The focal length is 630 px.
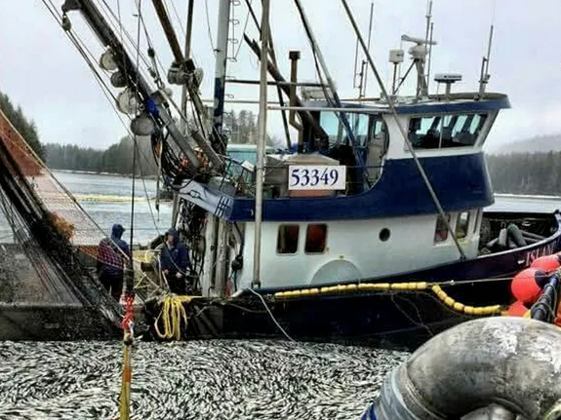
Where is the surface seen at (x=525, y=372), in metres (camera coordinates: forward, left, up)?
(2.08, -0.77, -0.51)

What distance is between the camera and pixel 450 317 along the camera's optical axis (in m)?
8.34

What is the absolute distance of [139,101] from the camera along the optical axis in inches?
312

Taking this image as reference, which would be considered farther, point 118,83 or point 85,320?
point 118,83

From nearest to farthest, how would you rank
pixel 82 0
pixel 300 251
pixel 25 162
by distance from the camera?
pixel 25 162, pixel 82 0, pixel 300 251

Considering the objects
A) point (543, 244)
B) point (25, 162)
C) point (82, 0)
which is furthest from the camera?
point (543, 244)

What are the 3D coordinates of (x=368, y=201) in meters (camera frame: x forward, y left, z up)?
(8.54, -1.16, 0.12)

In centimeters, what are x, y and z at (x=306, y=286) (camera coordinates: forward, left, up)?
(846, -34, -102)

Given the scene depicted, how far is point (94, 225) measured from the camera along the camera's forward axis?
646 centimetres

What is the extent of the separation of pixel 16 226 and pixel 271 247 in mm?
3685

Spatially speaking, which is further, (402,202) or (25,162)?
(402,202)

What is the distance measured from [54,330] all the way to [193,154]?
137 inches

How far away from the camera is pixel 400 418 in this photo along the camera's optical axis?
7.94ft

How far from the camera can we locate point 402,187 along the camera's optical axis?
877 cm

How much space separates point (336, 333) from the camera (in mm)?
7970

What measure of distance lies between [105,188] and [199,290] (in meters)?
56.5

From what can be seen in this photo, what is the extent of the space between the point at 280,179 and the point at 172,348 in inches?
109

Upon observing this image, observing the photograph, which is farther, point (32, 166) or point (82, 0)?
point (82, 0)

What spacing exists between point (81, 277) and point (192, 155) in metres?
3.15

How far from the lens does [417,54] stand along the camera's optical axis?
33.0 ft

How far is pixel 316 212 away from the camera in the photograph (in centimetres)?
834

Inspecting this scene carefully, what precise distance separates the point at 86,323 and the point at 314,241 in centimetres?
357

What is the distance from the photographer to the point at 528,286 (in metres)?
5.03
